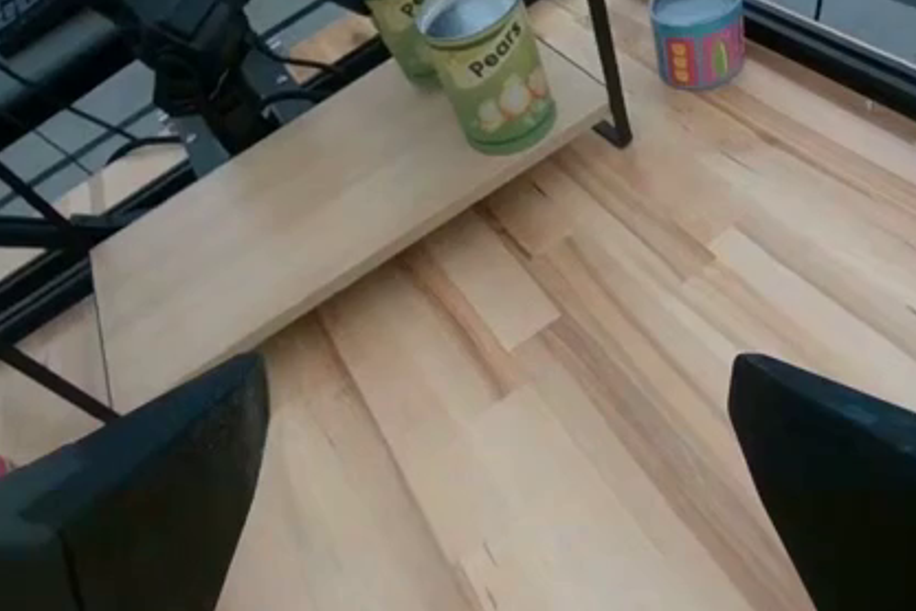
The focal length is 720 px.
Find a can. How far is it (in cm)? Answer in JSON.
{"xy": [475, 23], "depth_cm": 43.1}
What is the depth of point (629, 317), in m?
0.434
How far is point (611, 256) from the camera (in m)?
0.468
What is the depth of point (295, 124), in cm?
60.8
